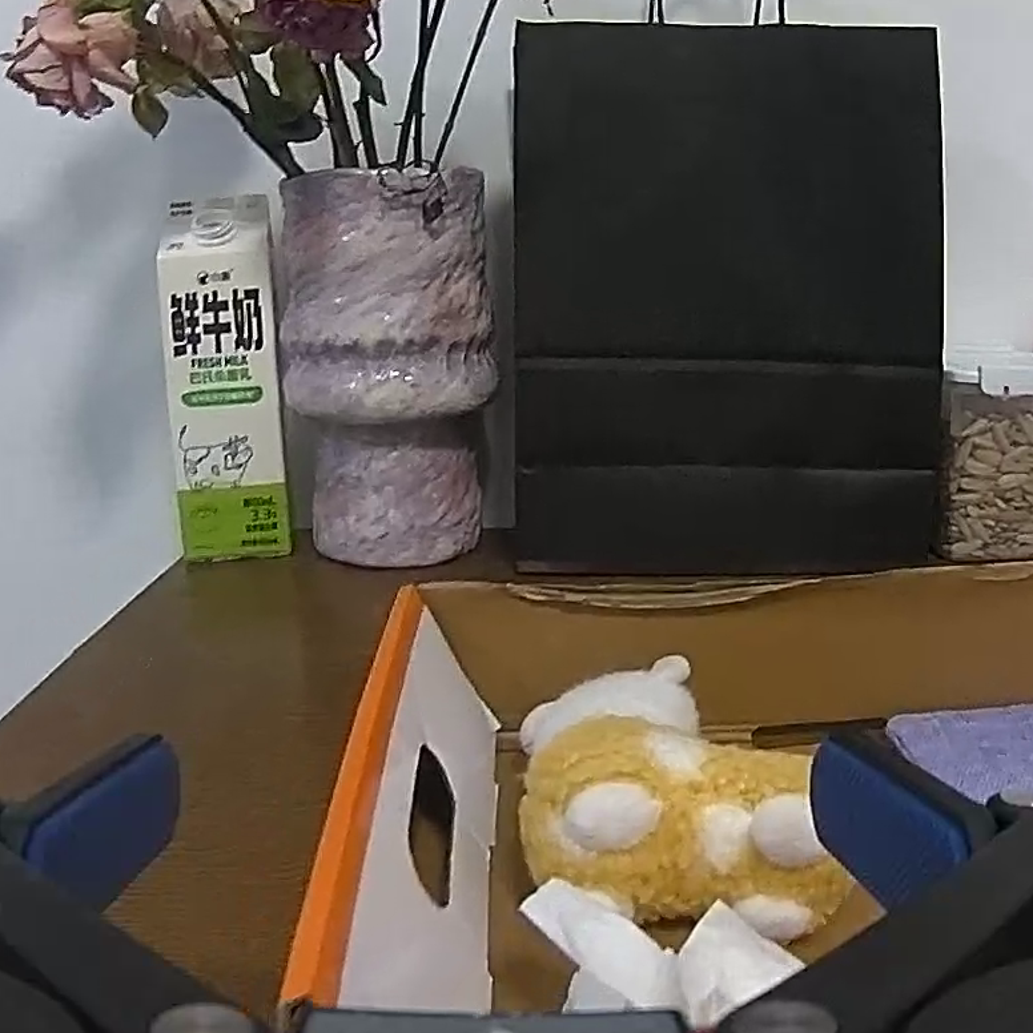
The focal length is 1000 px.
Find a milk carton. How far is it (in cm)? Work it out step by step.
Pixel: (220, 381)
Opposite edges: (166, 382), (278, 374)
Size in the image = sqrt((278 - 166)**2 + (382 - 374)**2) = 112 px
Physical size ~ 7.2 cm
Depth = focal length * physical size / size in the image = 1000 * 7.2 / 112 = 64.3 cm
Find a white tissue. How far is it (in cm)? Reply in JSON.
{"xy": [730, 964], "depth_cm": 17.7}
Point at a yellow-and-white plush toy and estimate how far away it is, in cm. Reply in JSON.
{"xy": [663, 820], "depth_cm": 25.8}
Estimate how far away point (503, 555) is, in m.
0.62
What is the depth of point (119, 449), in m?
0.73
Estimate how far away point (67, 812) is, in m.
0.11
